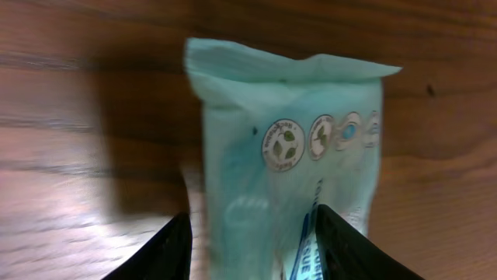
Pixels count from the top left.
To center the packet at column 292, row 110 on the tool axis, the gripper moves 1.8 centimeters to the right and 4.0 centimeters up.
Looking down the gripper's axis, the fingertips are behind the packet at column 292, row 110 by 2.5 centimeters.
